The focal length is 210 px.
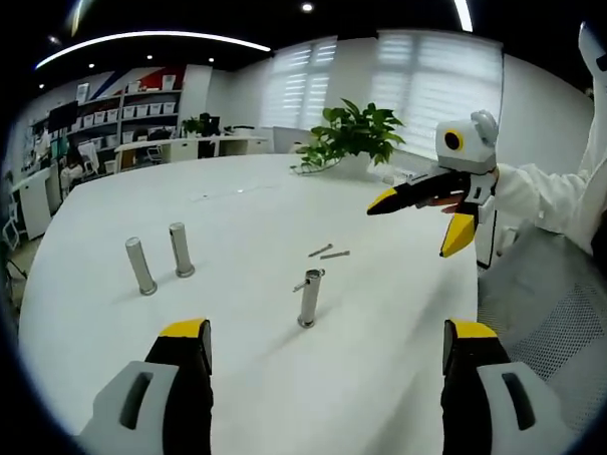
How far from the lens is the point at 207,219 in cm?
37.4

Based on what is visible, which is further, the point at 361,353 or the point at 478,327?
the point at 361,353

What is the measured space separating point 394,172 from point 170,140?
2620 mm

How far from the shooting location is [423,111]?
6.059 feet

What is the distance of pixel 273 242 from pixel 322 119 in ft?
9.718

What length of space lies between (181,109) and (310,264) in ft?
16.950

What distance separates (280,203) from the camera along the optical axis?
49.4 centimetres

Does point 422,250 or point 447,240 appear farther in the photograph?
point 422,250

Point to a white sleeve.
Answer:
(551,200)

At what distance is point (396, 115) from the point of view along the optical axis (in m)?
2.076

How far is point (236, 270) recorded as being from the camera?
0.260 meters

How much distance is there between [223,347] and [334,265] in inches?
7.46

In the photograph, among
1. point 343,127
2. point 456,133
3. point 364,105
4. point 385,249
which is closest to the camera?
point 456,133

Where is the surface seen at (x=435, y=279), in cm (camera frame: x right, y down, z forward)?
(21.0, 8.3, 28.4)

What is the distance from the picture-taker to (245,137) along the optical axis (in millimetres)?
2882

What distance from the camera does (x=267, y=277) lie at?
25.6 centimetres

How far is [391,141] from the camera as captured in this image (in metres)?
2.203

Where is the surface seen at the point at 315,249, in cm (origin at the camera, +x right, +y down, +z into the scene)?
(1.9, 3.4, 33.1)
